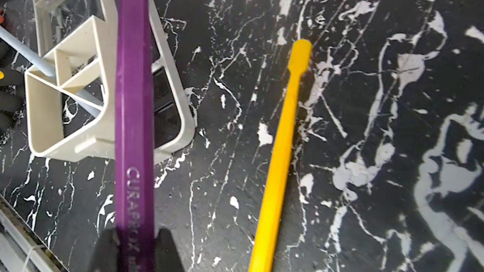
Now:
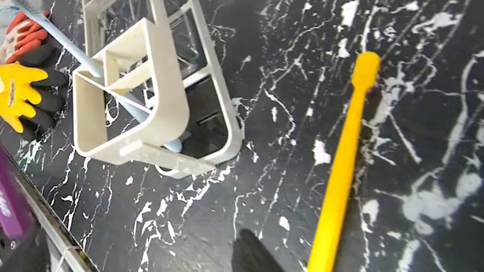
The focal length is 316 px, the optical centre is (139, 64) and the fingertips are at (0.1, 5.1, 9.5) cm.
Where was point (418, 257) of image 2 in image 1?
[346, 221]
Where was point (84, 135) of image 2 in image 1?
[38, 135]
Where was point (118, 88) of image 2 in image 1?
[70, 86]
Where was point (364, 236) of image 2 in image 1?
[301, 207]
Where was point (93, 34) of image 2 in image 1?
[45, 32]
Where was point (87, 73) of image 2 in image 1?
[39, 73]
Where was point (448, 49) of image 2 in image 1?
[367, 34]
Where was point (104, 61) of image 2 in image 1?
[55, 60]
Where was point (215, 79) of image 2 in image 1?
[168, 71]
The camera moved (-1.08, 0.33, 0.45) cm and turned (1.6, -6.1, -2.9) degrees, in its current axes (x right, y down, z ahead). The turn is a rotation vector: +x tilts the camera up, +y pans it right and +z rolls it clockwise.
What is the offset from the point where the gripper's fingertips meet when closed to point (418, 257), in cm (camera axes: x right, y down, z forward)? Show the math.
Same point in image 1: (346, 221)
Lens distortion: small
Corrected for the turn = (346, 221) rotated by (-1.6, 6.1, 2.9) degrees = (392, 258)
Disparity in x = 392 - 418 = -26 px
Pixels from centre = 392 - 139 = 253 px
Depth = (focal length * move right - pixels from centre * move ahead) / disparity = (316 * (-1.08) - 253 * 0.45) / (-26) = (-341.28 - 113.85) / (-26) = -455.13 / (-26) = 17.5 cm
Right of the camera ≈ 15.5 cm
Down from the camera ≈ 10.0 cm
Offset = (right, down, depth) - fingertips = (15.5, 10.0, 17.5) - (0.1, 5.1, 9.5) = (15.4, 4.9, 8.0) cm
Between the fingers? no
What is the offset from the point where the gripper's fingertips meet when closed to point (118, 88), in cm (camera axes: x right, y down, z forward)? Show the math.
Same point in image 1: (70, 86)
Lens distortion: small
Corrected for the turn = (70, 86) rotated by (-1.6, 6.1, 2.9) degrees = (103, 92)
Disparity in x = 103 - 118 = -15 px
Pixels from centre = 103 - 139 = -36 px
Depth = (focal length * move right - pixels from centre * move ahead) / disparity = (316 * (-1.08) - (-36) * 0.45) / (-15) = (-341.28 - (-16.2)) / (-15) = -325.08 / (-15) = 21.7 cm
Right of the camera ≈ -1.4 cm
Down from the camera ≈ 1.5 cm
Offset = (right, down, depth) - fingertips = (-1.4, 1.5, 21.7) - (0.1, 5.1, 9.5) = (-1.5, -3.6, 12.2) cm
Between the fingers? no
